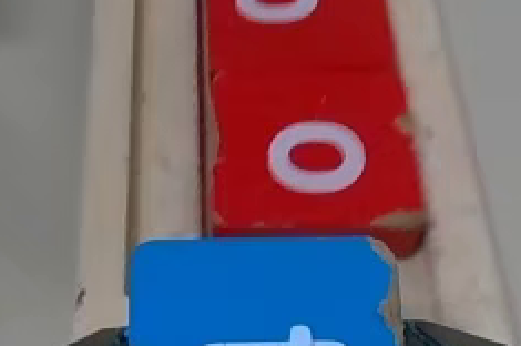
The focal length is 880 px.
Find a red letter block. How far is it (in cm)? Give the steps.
Location: (313, 151)
Edge pixels: (211, 164), (415, 164)
Apparent size = 415 - 211 = 204 px
Real size ≈ 3.0 cm
Distance from the camera = focal length · real size / apparent size = 880 · 3.0 / 204 = 12.9 cm
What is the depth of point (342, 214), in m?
0.125
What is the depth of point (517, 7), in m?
0.159
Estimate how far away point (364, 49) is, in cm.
14.3
